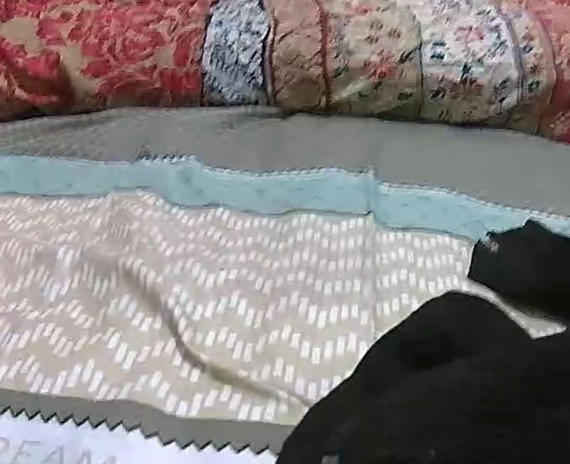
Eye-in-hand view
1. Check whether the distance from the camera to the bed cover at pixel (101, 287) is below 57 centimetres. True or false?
True.
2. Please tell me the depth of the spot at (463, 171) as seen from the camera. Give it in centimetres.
63.7 centimetres.
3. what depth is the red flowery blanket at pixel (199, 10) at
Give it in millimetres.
814 millimetres.
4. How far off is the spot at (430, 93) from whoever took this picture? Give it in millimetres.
725 millimetres.
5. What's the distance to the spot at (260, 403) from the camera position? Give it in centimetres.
31.6 centimetres.
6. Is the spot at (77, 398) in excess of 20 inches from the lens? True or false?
False.
